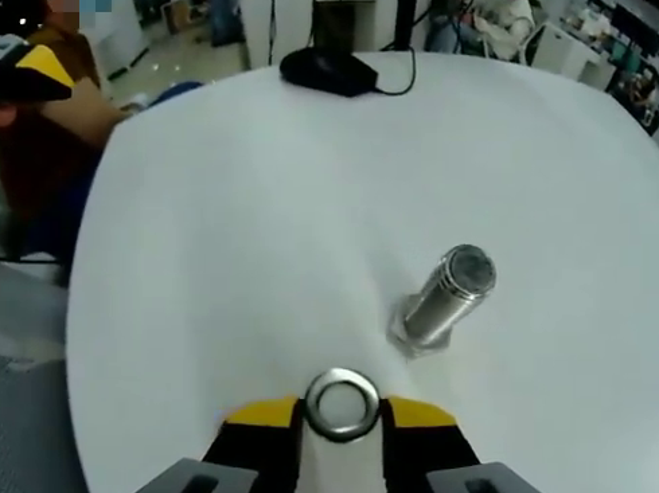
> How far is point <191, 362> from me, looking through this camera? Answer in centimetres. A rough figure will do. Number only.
13
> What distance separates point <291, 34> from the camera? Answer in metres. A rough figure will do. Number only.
1.46
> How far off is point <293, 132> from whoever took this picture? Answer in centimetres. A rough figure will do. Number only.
22
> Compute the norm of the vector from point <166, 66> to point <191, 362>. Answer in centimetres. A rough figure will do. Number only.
378
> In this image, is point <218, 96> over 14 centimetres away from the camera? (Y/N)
Y
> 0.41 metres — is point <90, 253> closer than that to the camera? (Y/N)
Y
